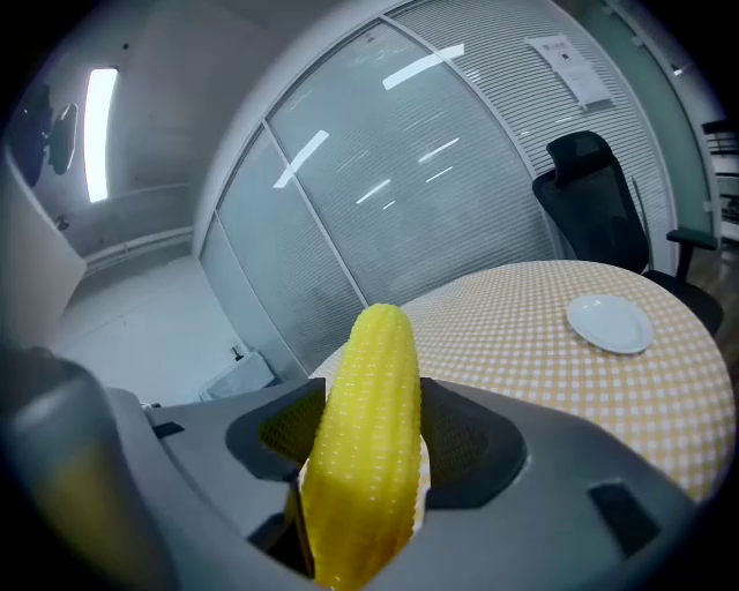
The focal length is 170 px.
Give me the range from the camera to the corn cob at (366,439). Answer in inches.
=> 2.4 inches from the camera.
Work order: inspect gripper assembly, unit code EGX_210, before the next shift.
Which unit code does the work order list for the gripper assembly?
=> EGX_210
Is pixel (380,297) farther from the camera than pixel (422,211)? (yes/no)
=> Yes.
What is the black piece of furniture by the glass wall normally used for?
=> Sitting on
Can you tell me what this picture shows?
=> A gripper holds a yellow ear of corn near a table with a checkered cloth and a white plate, with a black office chair and glass partitions behind.
